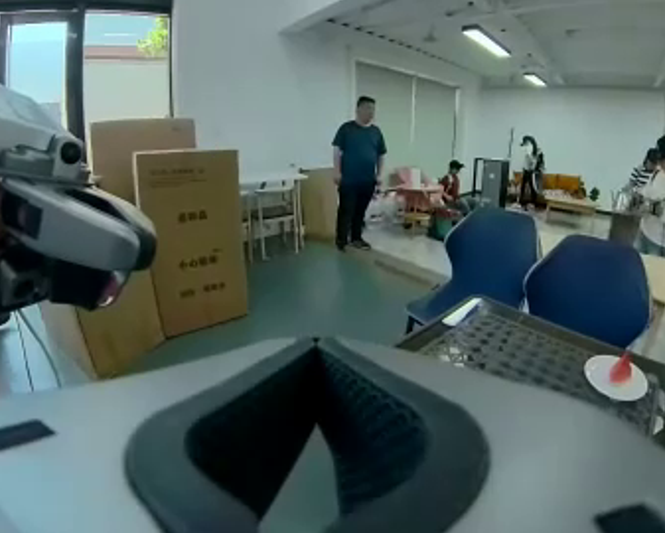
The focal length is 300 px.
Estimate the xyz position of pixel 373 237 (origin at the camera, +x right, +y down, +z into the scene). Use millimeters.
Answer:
(526, -353, 3741)

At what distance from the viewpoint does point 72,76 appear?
5.807 ft

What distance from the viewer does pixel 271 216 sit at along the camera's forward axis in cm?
268.3

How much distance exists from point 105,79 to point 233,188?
207.6cm

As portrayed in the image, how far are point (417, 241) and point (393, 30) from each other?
9.514 ft

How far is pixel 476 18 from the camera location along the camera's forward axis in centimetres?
243.4

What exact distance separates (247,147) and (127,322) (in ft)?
7.358

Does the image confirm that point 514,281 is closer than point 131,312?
Yes

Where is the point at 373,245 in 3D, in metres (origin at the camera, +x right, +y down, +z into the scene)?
(0.489, -0.236, 3.495)

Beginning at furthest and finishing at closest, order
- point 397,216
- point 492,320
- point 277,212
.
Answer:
1. point 397,216
2. point 277,212
3. point 492,320

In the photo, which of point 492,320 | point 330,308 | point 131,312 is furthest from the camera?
point 330,308

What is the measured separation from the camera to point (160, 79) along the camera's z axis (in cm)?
231.4

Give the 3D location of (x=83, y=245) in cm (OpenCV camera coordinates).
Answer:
(-13.0, -0.5, 12.9)

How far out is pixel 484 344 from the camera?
0.713m

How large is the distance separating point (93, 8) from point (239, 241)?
2695mm

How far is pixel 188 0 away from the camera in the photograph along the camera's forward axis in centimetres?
193.8

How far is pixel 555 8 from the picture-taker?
1.917 metres

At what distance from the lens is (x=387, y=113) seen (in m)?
4.406

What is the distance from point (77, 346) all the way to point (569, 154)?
287.22 inches

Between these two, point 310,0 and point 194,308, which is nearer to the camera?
point 194,308

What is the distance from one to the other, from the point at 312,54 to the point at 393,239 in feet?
8.337

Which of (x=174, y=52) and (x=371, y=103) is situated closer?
(x=174, y=52)

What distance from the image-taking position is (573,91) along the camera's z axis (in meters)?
4.153
